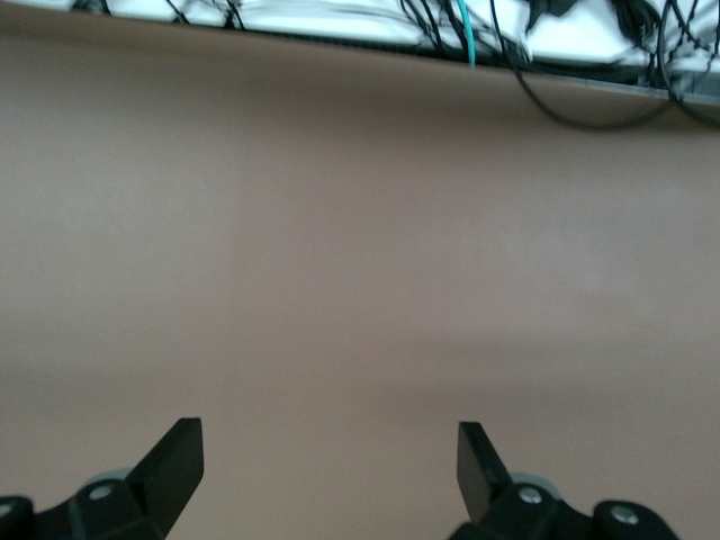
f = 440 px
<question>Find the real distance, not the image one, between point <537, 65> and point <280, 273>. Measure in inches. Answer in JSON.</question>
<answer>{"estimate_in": 17.6}</answer>
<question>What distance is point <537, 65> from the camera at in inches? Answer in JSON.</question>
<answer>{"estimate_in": 23.2}</answer>
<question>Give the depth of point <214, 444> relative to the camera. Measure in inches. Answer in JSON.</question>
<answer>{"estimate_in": 21.6}</answer>
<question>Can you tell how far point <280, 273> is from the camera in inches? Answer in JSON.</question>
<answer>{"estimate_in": 21.8}</answer>
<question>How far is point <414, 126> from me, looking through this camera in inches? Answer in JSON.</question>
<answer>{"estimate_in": 22.5}</answer>
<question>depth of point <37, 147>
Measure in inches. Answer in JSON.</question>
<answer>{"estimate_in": 20.4}</answer>
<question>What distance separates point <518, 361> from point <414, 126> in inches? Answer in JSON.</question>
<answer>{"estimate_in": 13.6}</answer>
